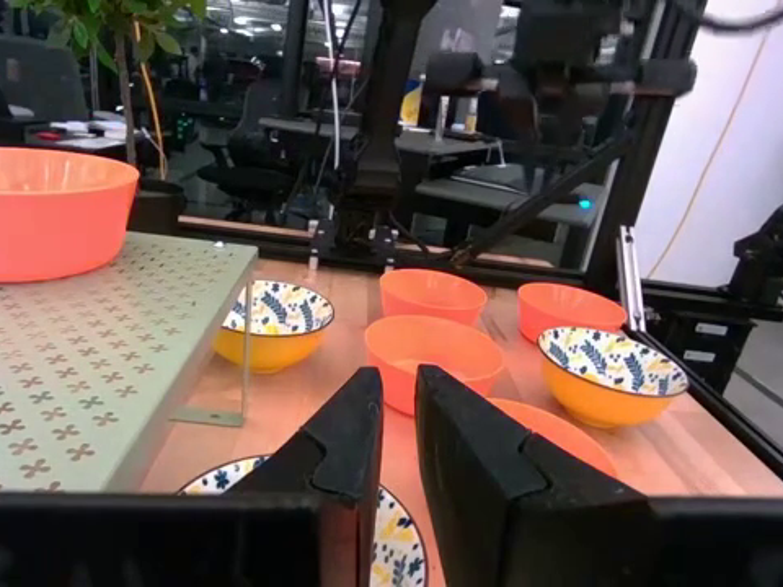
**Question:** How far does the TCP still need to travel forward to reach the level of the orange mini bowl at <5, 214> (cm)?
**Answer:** 13.4 cm

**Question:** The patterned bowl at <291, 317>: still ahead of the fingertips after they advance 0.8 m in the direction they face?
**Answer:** no

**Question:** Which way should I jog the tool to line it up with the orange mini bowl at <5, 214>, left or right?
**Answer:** left

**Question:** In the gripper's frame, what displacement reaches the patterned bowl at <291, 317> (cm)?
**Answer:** left by 6.7 cm, down by 12.4 cm and forward by 35.0 cm

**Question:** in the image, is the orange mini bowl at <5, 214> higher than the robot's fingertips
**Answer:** yes

